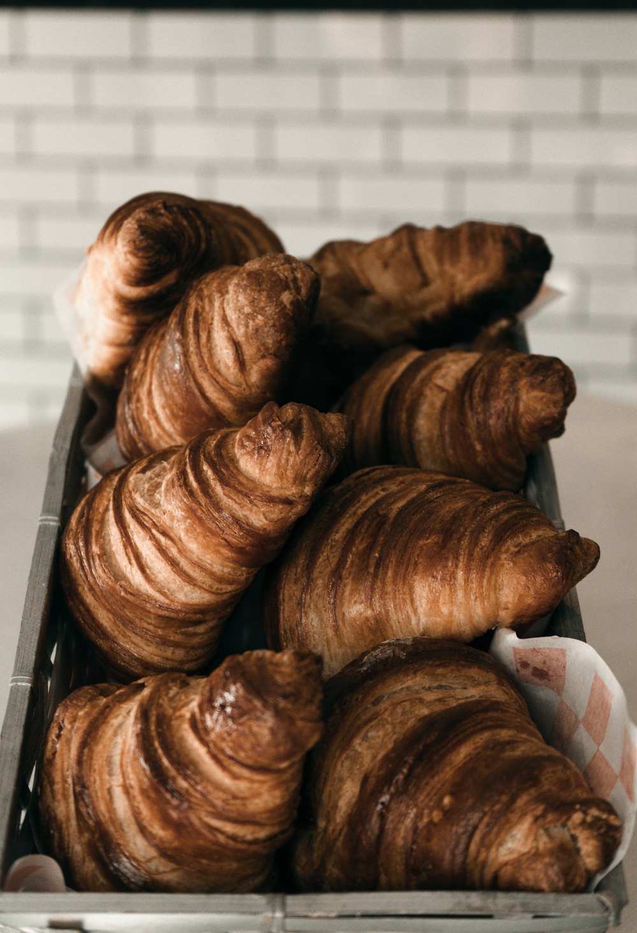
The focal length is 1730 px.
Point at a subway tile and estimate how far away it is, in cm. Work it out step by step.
Position in the image: (523, 94)
Edge pixels: (467, 94), (580, 94)
Span in the image = 580 - 467 = 113 px
True span ≈ 14.6 cm
Depth = focal length * true span / span in the image = 1730 * 14.6 / 113 = 223.5 cm
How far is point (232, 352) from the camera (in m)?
1.330
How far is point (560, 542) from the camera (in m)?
1.250
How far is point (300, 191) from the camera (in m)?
2.330
